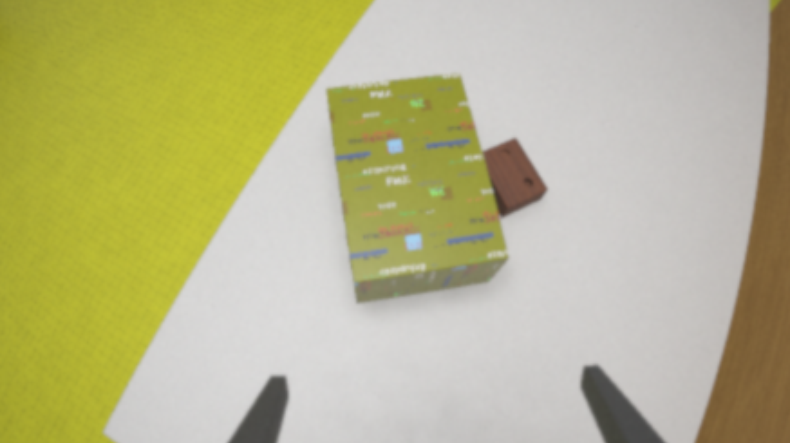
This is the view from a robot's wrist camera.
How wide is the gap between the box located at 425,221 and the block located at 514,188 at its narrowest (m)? Approximately 0.010 m.
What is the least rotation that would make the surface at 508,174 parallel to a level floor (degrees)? Approximately 0°.
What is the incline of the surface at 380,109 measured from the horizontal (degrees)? Approximately 0°.
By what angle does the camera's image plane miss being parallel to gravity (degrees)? Approximately 69°.
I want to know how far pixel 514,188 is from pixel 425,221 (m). Approximately 0.125 m.
